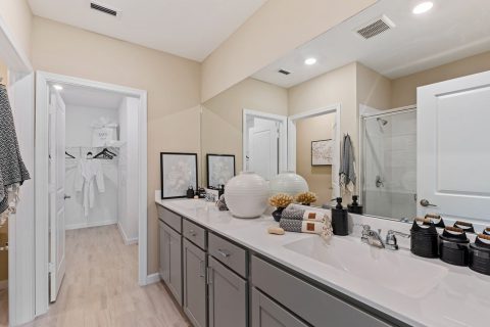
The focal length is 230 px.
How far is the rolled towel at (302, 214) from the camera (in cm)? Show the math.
Edge pixels: (282, 211), (330, 214)
Physical size ≈ 28.6 cm
Size in pixels = √((330 − 282)² + (214 − 211)²) = 48 px
Distance from the camera = focal length × physical size / size in pixels = 230 × 28.6 / 48 = 137.0 cm
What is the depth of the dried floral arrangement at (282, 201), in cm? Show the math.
Edge pixels: (269, 200), (293, 200)
Physical size ≈ 16.9 cm
Size in pixels = 293 − 269 = 24 px
Distance from the camera = focal length × physical size / size in pixels = 230 × 16.9 / 24 = 162.0 cm
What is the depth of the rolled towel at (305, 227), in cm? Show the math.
Edge pixels: (279, 224), (330, 229)
Physical size ≈ 29.5 cm
Size in pixels = √((330 − 279)² + (229 − 224)²) = 51 px
Distance from the camera = focal length × physical size / size in pixels = 230 × 29.5 / 51 = 133.0 cm
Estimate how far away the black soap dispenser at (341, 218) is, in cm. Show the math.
Edge pixels: (338, 196), (340, 236)
Physical size ≈ 21.7 cm
Size in pixels = √((340 − 338)² + (236 − 196)²) = 40 px
Distance from the camera = focal length × physical size / size in pixels = 230 × 21.7 / 40 = 124.8 cm
